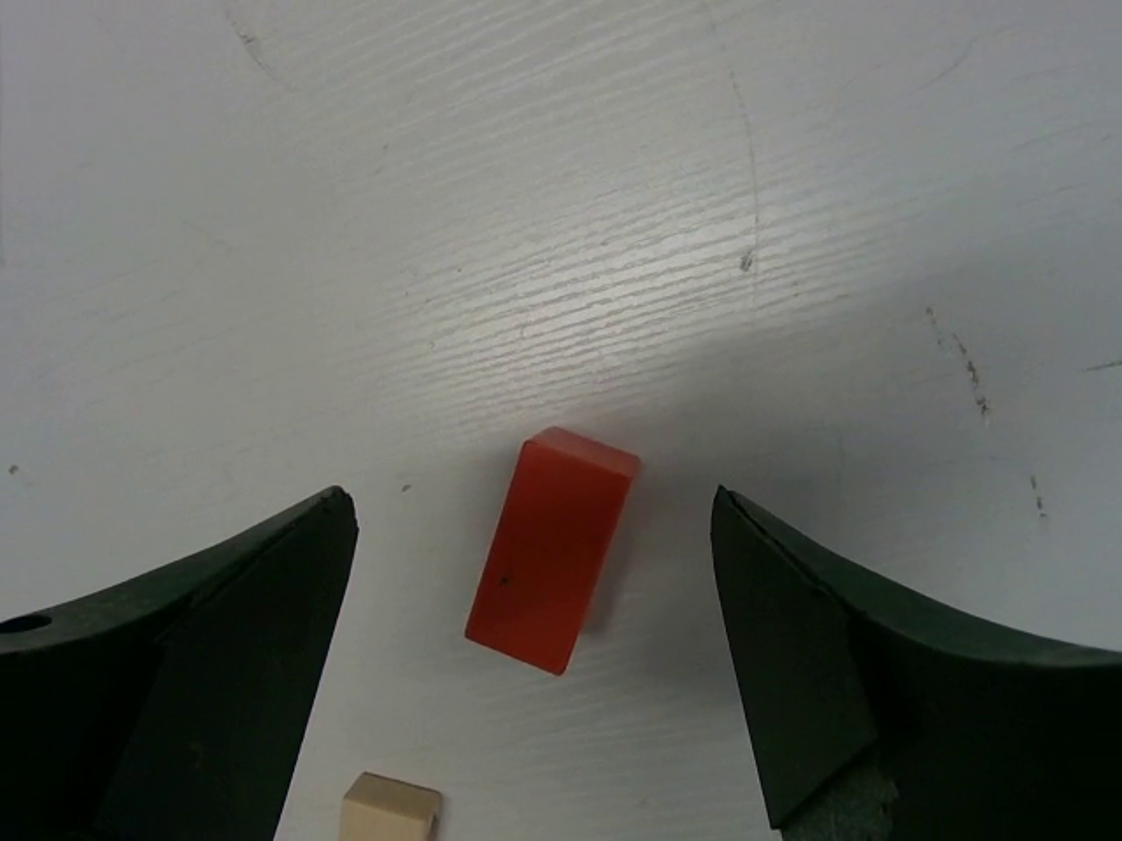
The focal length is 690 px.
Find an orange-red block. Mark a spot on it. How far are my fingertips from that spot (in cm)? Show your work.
Where the fingertips would meet: at (532, 507), depth: about 14.9 cm
Orange-red block: at (570, 482), depth: about 18.0 cm
Ahead = object depth - fingertip depth = 18.0 - 14.9 = 3.1 cm
Right of the fingertips: about 0.9 cm
Down from the fingertips: about -0.3 cm
Distance = sqrt(ahead^2 + right^2 + down^2) = sqrt(3.1^2 + 0.9^2 + (-0.3)^2) = 3.2 cm
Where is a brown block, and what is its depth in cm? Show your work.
Location: (383, 810)
Edges: (342, 806), (439, 806)
Apparent size = 439 - 342 = 97 px
Actual size: about 3.2 cm
Depth = focal length * actual size / apparent size = 690 * 3.2 / 97 = 22.8 cm
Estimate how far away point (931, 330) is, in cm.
18.4
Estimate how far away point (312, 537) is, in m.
0.125
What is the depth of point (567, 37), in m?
0.193
